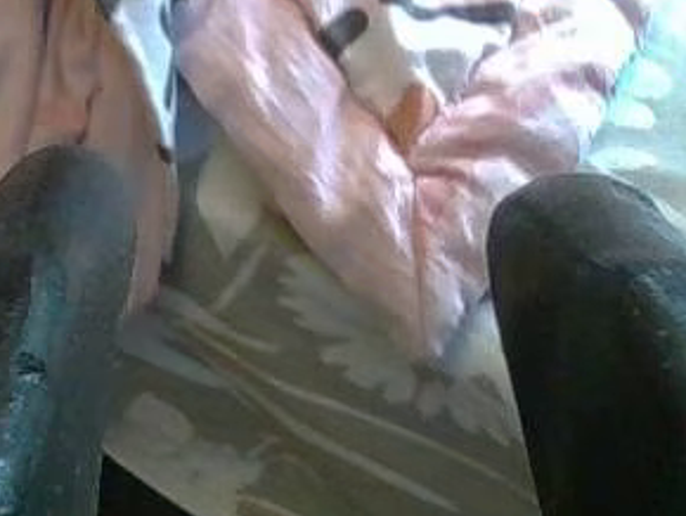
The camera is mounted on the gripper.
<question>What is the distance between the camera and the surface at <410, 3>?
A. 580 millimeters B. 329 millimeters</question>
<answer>B</answer>
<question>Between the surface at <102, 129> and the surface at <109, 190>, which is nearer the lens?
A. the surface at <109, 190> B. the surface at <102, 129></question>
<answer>A</answer>
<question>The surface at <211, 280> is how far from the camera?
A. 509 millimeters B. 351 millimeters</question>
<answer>B</answer>
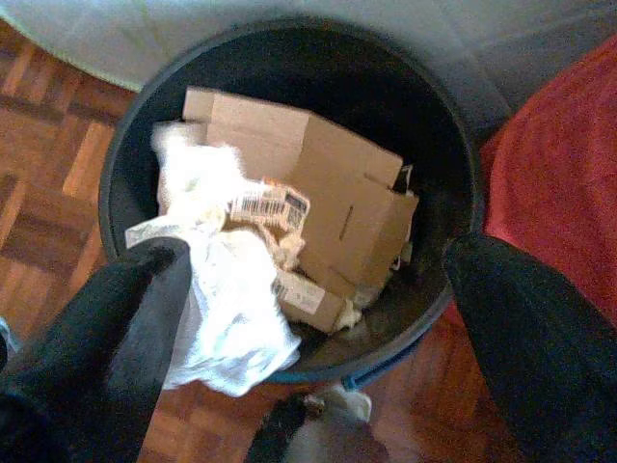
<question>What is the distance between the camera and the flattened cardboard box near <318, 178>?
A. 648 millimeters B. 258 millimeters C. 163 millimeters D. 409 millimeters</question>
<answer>D</answer>
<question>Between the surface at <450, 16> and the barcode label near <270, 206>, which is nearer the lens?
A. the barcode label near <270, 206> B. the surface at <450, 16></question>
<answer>B</answer>
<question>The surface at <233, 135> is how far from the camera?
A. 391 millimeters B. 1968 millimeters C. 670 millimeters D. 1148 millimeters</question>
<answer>A</answer>
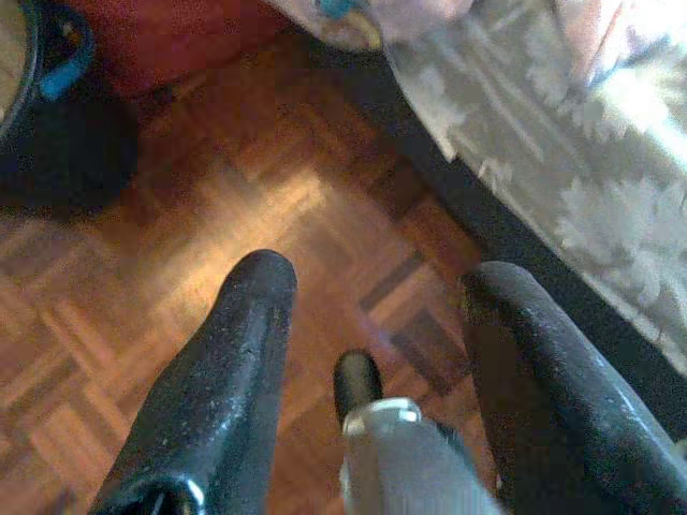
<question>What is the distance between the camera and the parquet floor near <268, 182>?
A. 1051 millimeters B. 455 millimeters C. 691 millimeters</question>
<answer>C</answer>
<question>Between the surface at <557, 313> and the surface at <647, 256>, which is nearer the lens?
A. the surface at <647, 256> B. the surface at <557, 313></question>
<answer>B</answer>
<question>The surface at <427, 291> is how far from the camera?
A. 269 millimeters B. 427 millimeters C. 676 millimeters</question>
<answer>C</answer>
